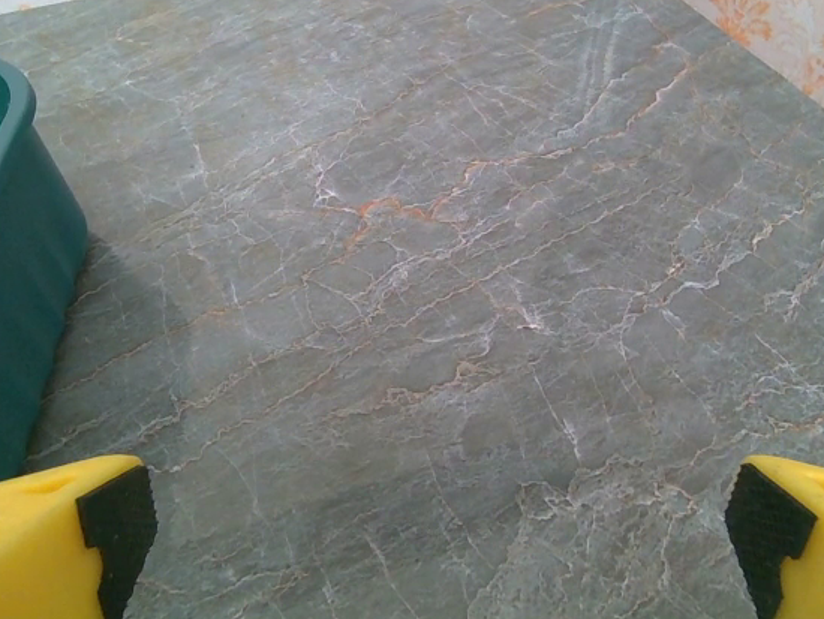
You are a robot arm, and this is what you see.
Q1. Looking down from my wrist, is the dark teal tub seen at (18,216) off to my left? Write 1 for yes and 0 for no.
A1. 1

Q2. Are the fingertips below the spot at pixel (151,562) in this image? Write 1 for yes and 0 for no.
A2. 0

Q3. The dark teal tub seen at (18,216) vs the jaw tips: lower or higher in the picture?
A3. higher

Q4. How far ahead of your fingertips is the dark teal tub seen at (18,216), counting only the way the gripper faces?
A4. roughly 9.4 cm

